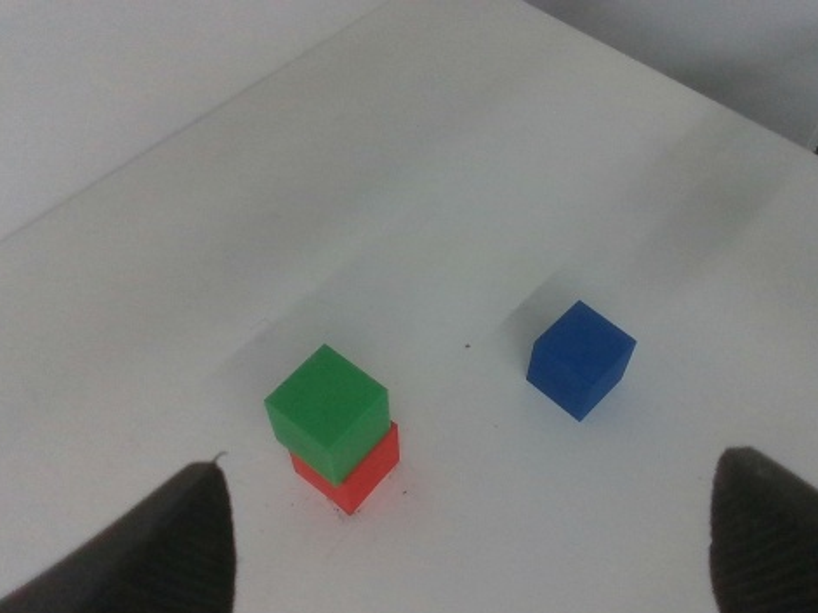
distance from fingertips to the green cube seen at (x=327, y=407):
330 millimetres
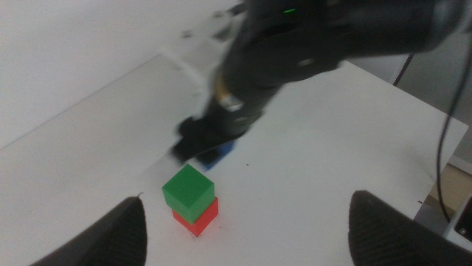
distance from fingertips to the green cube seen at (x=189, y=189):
336 millimetres
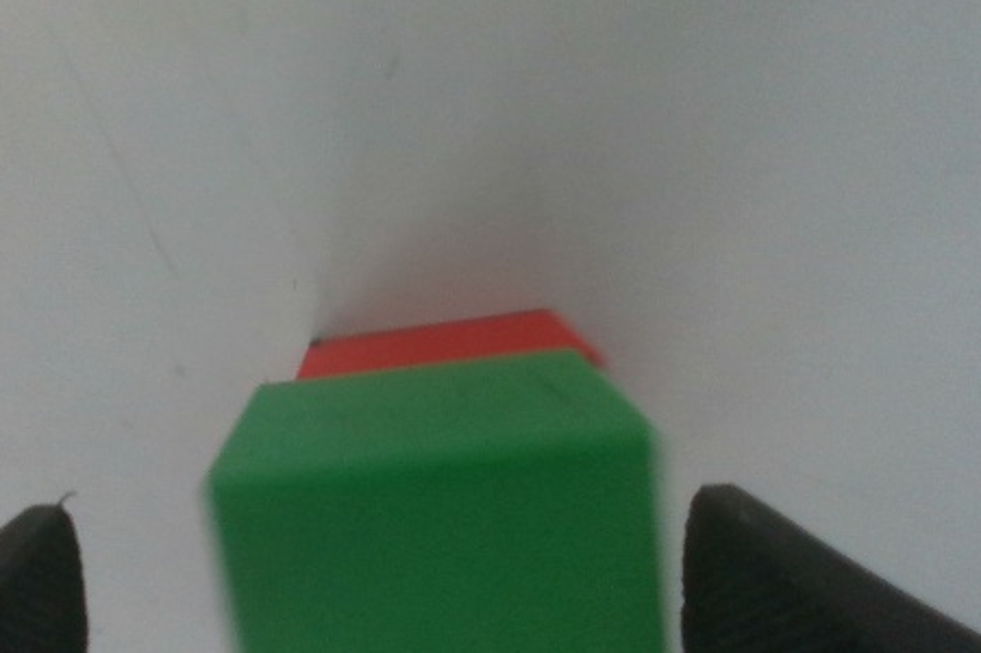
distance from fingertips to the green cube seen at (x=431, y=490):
9 millimetres
